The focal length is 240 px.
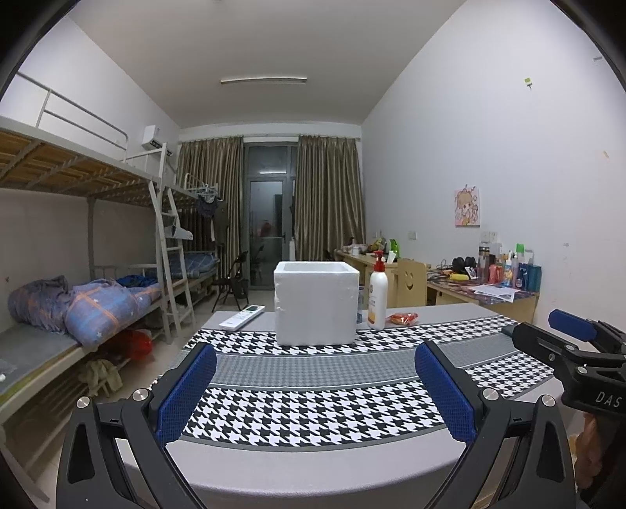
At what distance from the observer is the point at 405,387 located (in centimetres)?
33.7

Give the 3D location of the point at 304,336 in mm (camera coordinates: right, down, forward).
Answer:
(-22, 134, 497)

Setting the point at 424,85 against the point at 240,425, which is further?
the point at 424,85

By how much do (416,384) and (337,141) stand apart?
4335 mm

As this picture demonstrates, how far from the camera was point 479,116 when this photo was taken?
3.914ft

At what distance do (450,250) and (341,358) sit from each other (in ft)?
5.878

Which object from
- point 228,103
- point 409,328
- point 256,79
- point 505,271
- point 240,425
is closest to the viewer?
point 240,425

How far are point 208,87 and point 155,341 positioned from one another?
3312 millimetres

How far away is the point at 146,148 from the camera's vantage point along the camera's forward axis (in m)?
2.523

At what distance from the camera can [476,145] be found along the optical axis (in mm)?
1315

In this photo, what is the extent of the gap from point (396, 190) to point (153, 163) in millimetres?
3577

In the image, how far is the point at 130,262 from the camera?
2473 mm

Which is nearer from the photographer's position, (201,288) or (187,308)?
(187,308)

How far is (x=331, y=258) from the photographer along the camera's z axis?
11.731 ft

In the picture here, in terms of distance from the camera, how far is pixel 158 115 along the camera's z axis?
259.2cm

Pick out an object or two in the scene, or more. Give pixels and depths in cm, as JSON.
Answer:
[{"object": "houndstooth cloth", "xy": [313, 411], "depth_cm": 29.0}]

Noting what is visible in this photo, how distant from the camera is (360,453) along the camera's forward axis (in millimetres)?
210

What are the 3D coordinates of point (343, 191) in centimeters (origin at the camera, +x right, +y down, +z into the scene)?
(49.2, -140.4, 399.1)
